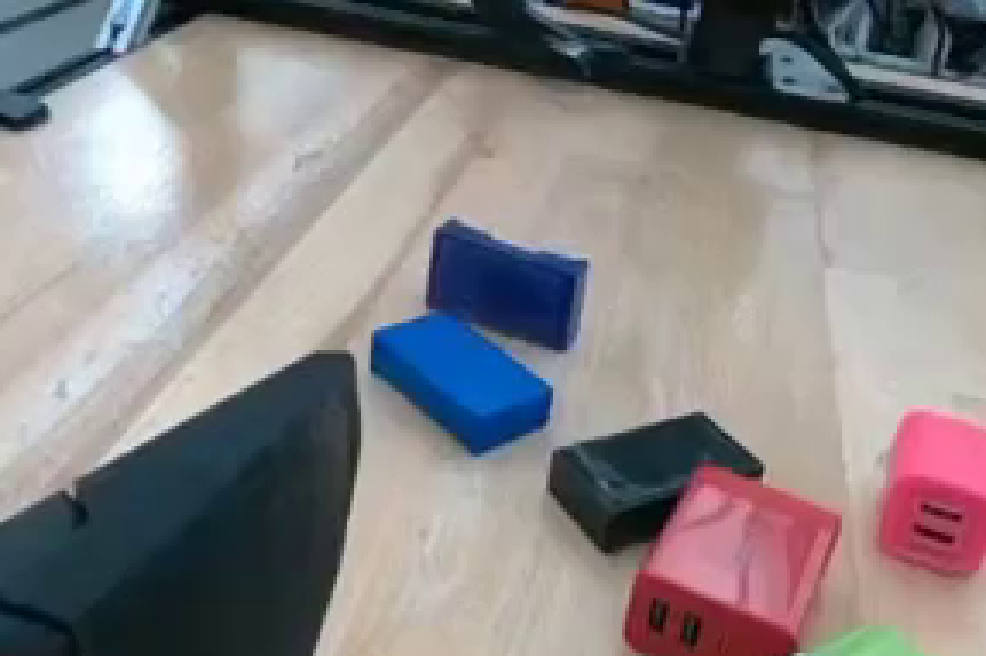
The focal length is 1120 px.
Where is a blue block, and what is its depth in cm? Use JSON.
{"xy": [486, 400], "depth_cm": 37.1}
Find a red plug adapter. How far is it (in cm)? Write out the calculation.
Position in the image: (730, 575)
Endpoints: (653, 547), (808, 613)
Span in the image = √((808 - 653)² + (613 - 547)²) = 168 px
Real span ≈ 4.3 cm
Depth = focal length × real span / span in the image = 1120 × 4.3 / 168 = 28.7 cm
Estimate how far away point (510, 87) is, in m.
0.714
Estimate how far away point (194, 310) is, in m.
0.424
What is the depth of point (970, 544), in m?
0.340
